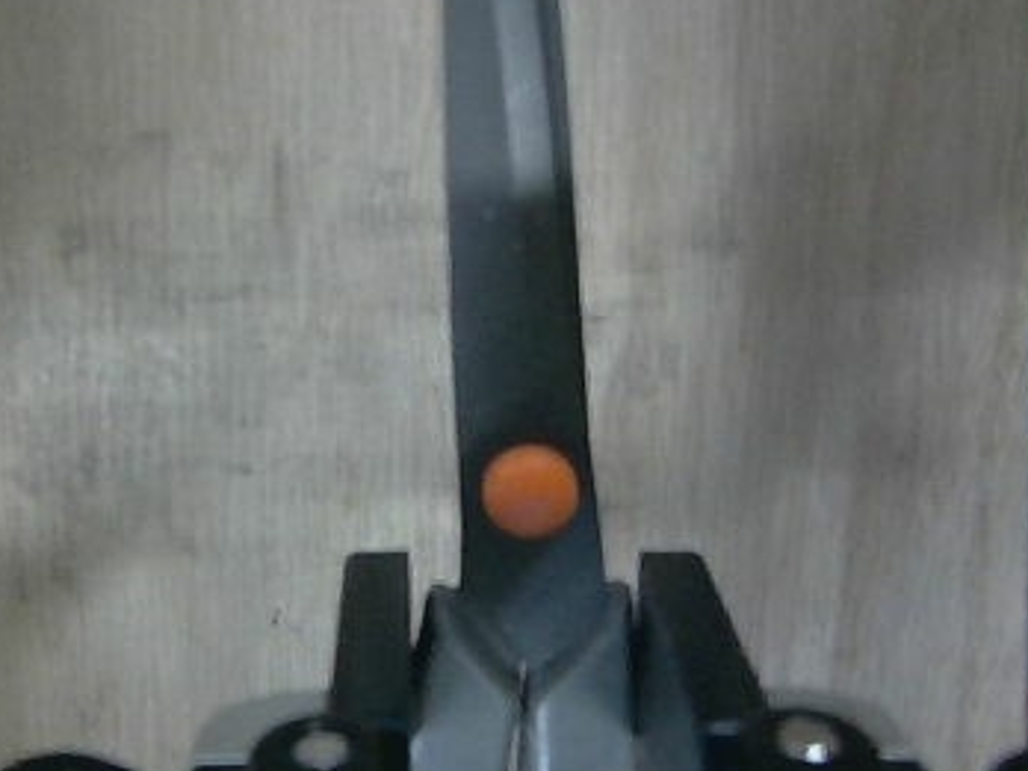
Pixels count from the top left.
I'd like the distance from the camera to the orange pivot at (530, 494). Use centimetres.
14.1cm.
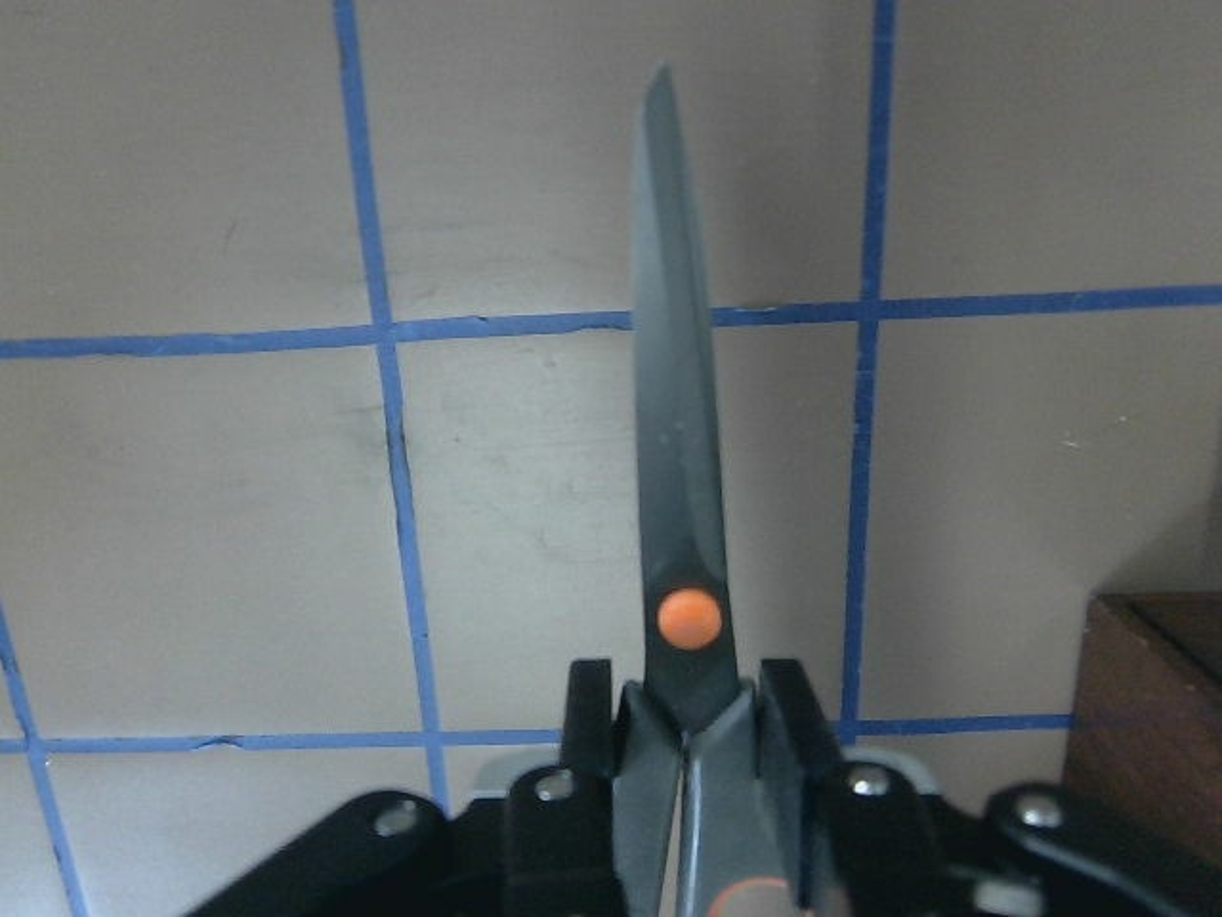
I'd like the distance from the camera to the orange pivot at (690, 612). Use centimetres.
14.3cm.
